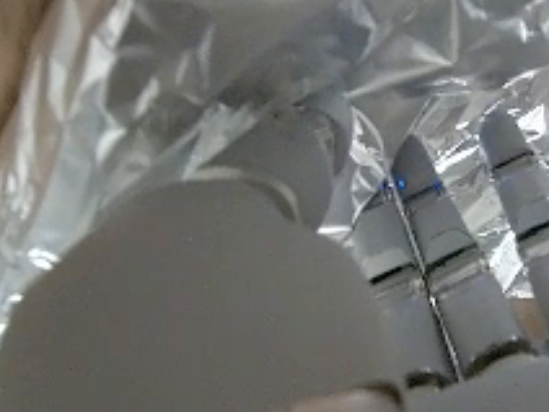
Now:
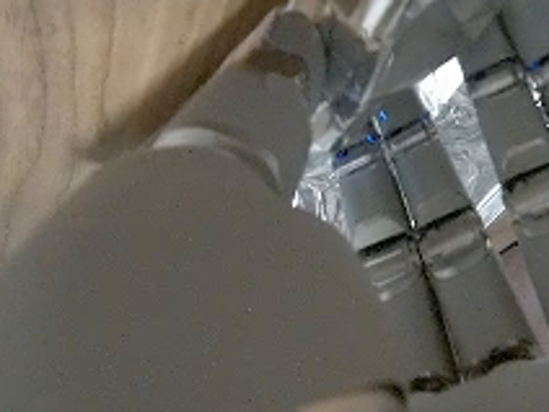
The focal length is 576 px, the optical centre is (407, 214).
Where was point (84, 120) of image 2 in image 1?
hidden
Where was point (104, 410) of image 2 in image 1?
on the gripper
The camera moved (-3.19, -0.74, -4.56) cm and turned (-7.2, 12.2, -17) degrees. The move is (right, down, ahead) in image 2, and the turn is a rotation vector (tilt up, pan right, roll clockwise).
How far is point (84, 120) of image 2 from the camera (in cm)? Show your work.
Same point in image 1: hidden, so can't triangulate
Estimated depth ≈ 17.7 cm
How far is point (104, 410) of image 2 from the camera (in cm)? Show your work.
Same point in image 1: it moves with the camera, so can't triangulate
Estimated depth ≈ 4.7 cm
